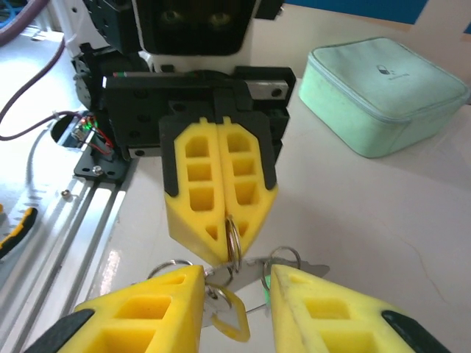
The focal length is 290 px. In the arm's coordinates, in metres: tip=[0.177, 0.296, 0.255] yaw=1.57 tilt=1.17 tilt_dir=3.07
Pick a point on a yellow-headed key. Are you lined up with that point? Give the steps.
Yellow-headed key: pixel (229, 323)
Spot straight below the gripper: (227, 304)
Offset right in the image ≈ 0.003 m
Offset up in the image ≈ -0.005 m
Image right, in the arm's axes = (cos(yaw), sin(yaw)) = (cos(1.57), sin(1.57)) = (0.001, 1.000)
Image up, in the arm's axes = (-sin(yaw), cos(yaw)) = (-1.000, 0.001)
Move = offset right · image right + offset up · image up = 0.003 · (0.001, 1.000) + (-0.005) · (-1.000, 0.001) = (0.005, 0.003) m
New position = tip + move = (0.177, 0.296) + (0.005, 0.003) = (0.182, 0.299) m
Distance to move = √(0.005² + 0.003²) = 0.006 m
Lined up (within 0.02 m)? 0.006 < 0.02, so yes
